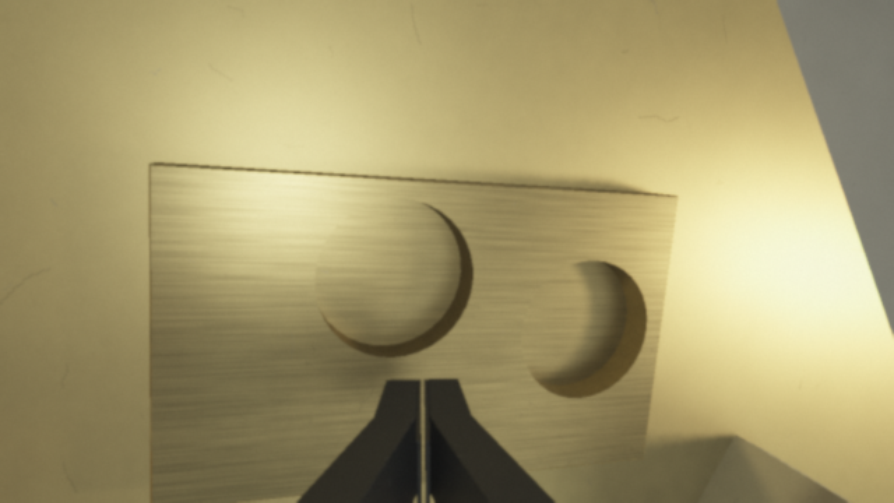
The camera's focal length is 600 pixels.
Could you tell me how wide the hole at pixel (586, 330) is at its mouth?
4.5 cm
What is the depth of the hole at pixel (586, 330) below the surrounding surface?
1.1 cm
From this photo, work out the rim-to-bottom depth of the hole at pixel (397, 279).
1.1 cm
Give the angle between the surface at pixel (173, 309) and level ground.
0°
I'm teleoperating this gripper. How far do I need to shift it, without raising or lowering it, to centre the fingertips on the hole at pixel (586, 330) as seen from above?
6.0 cm
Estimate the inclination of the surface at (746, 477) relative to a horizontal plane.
90°
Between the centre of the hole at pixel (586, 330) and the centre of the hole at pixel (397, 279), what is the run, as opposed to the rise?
6.4 cm
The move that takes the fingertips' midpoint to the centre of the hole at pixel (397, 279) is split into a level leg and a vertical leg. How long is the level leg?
3.0 cm
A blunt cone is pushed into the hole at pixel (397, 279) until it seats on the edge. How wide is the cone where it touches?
4.5 cm
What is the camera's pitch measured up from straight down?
21°
